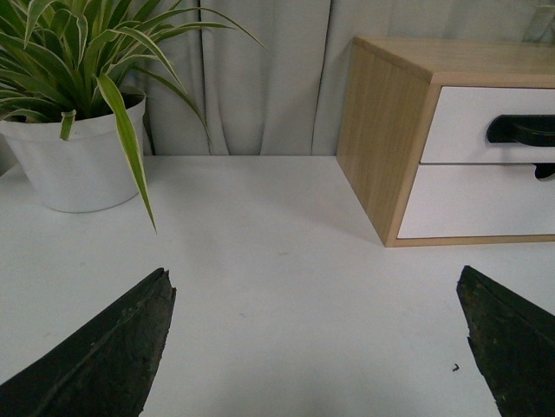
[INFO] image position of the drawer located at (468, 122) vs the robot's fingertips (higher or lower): higher
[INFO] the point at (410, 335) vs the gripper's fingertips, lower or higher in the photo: lower
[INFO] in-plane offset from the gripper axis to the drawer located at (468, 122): 178 mm right, then 24 mm down
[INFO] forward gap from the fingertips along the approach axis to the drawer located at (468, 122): 258 mm
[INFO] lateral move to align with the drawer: 178 mm right
